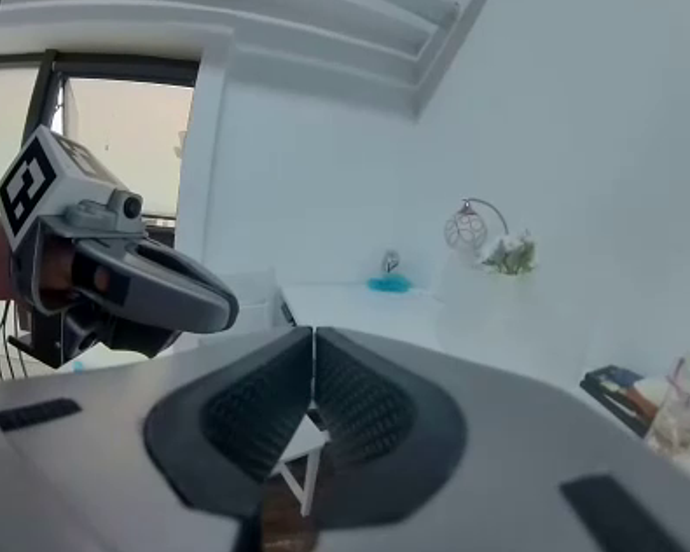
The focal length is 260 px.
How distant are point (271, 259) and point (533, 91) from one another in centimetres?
111.0

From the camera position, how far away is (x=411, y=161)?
119.5 centimetres

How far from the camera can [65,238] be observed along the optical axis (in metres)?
0.117

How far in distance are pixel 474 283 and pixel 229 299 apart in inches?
33.43

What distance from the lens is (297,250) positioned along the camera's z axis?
1.084 metres

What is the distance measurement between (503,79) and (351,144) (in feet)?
2.169

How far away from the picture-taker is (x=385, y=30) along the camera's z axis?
0.933 m

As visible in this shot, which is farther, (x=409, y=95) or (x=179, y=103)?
(x=409, y=95)

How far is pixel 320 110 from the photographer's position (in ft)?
3.183

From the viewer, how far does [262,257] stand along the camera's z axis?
103.3cm

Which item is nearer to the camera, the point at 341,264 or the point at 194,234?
the point at 194,234

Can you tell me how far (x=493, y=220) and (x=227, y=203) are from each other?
942 millimetres

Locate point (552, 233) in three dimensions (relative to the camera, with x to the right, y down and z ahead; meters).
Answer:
(0.583, -0.085, 0.648)

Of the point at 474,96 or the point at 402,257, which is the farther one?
the point at 402,257

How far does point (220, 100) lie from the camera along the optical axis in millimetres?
781

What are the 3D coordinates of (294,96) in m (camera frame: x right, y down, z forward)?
(-0.201, -0.737, 0.909)

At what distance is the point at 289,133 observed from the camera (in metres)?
0.944

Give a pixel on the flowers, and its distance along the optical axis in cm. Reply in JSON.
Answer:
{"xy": [509, 257], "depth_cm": 64.4}
